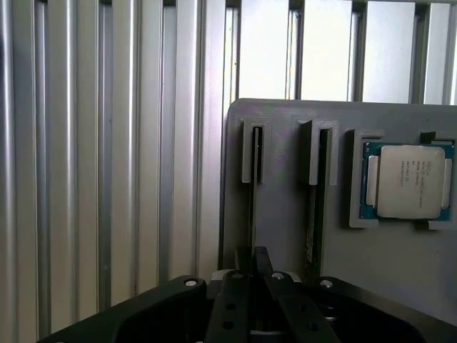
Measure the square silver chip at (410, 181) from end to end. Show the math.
Actual span: about 4.2 cm
Edge pixels: (408, 218), (413, 145)
Span in the image = sqrt((413 - 408)^2 + (218 - 145)^2) = 73 px
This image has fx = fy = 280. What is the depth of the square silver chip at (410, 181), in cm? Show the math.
Distance from the camera = focal length * actual span / span in the image = 280 * 4.2 / 73 = 16.1 cm
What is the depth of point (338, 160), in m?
0.172
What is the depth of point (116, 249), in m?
0.183
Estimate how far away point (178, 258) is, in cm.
18.3
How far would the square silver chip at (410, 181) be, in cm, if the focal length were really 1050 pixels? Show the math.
Distance from the camera = focal length * actual span / span in the image = 1050 * 4.2 / 73 = 60.4 cm
